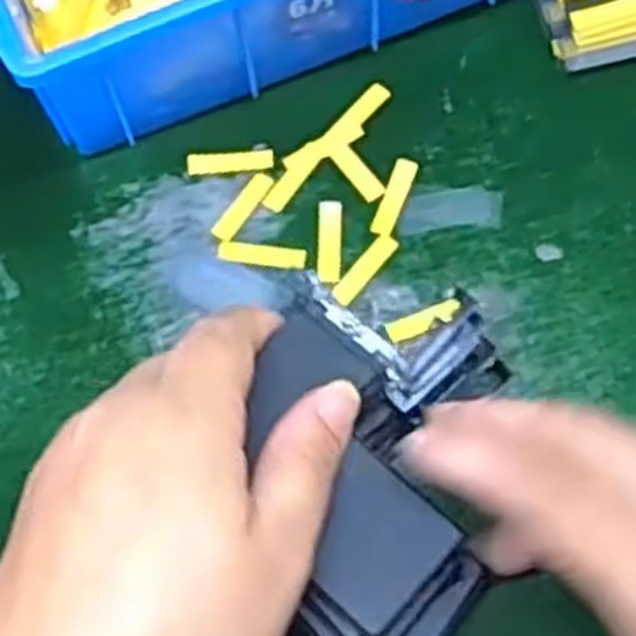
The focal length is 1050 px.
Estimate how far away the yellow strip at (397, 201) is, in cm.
36.2
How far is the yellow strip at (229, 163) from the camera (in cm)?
37.1
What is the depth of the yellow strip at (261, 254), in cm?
35.5
